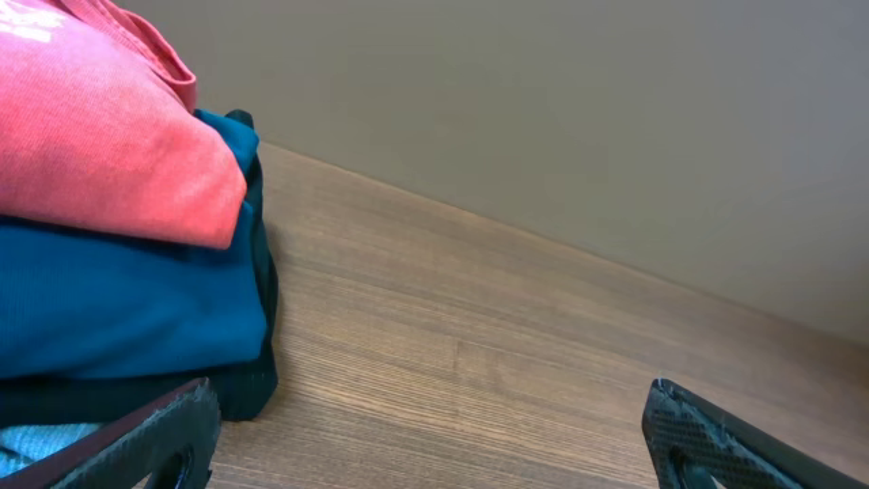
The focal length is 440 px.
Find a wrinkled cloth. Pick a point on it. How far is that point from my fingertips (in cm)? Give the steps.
Where the fingertips would meet: pixel (430, 401), depth ≈ 9.5 cm
Wrinkled cloth: pixel (125, 306), depth ≈ 18.4 cm
Ahead = object depth - fingertip depth = 18.4 - 9.5 = 8.9 cm
Right of the fingertips ≈ -13.0 cm
Down from the fingertips ≈ -0.8 cm
Distance = √(ahead² + right² + down²) = √(8.9² + (-13.0)² + (-0.8)²) = 15.8 cm
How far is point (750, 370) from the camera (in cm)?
52.8
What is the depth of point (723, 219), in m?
0.62
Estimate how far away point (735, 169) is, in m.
0.58
